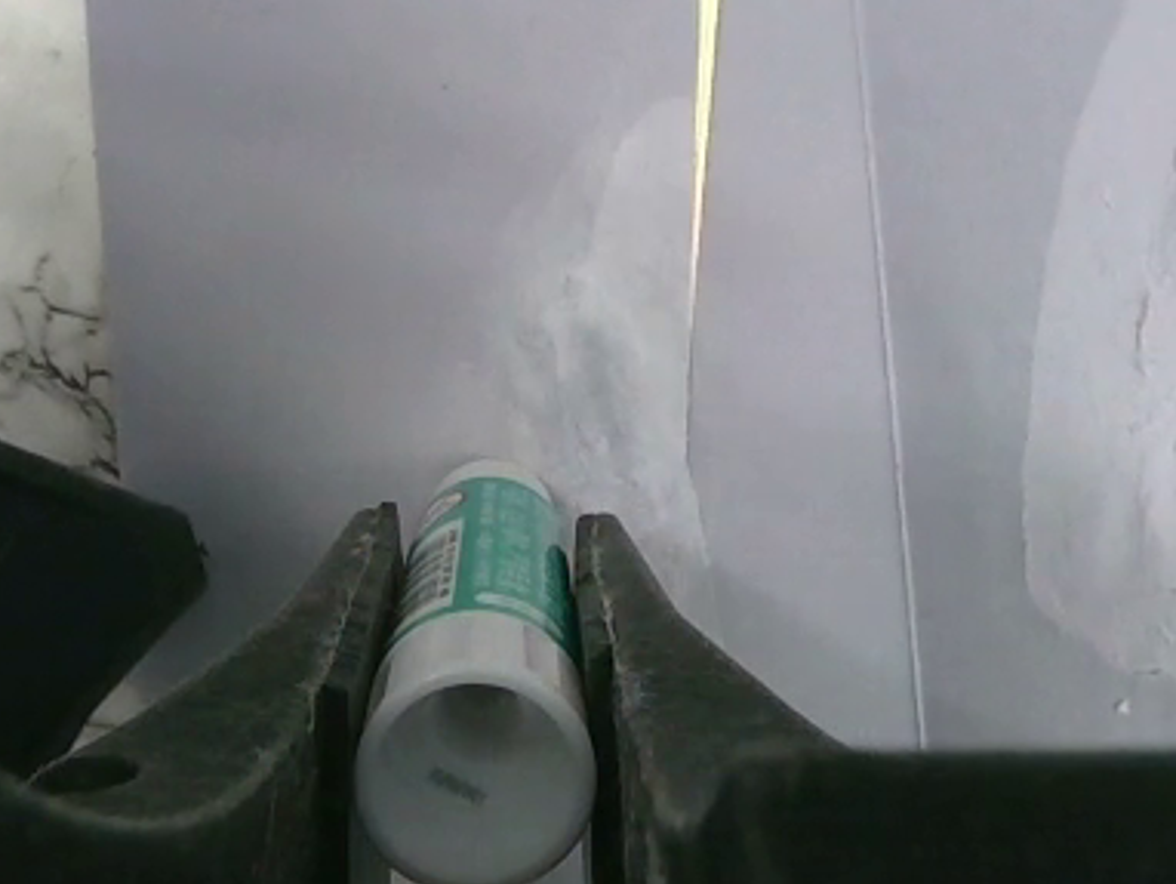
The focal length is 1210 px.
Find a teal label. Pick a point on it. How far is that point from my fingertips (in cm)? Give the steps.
Where the fingertips would meet: at (504, 546), depth: about 14.9 cm
Teal label: at (491, 540), depth: about 12.7 cm
Forward = object depth - fingertip depth = 12.7 - 14.9 = -2.2 cm
Right of the fingertips: about 0.0 cm
Down from the fingertips: about -0.3 cm
Distance = sqrt(forward^2 + right^2 + down^2) = sqrt((-2.2)^2 + 0.0^2 + (-0.3)^2) = 2.2 cm
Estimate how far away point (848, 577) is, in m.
0.164
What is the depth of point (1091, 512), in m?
0.161
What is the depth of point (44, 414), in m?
0.178
